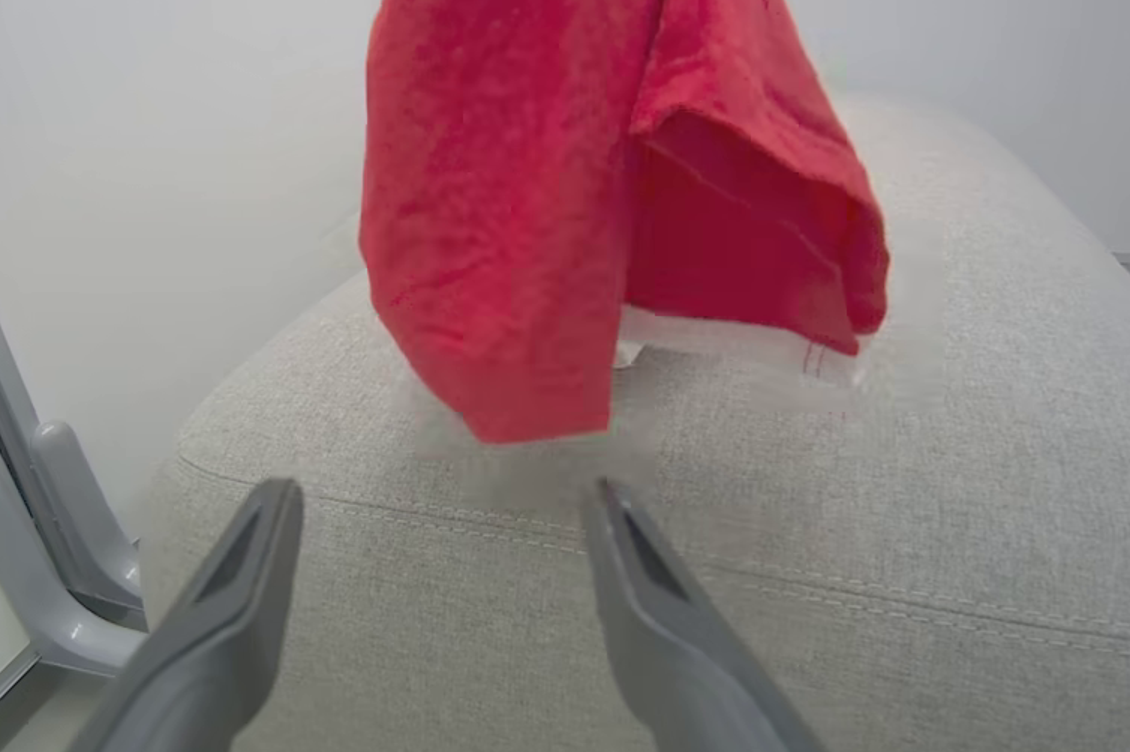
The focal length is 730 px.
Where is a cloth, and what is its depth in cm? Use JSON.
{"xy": [613, 167], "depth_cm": 19.4}
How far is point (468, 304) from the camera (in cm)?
21.6
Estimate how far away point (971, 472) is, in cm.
26.9
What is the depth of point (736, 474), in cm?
28.7
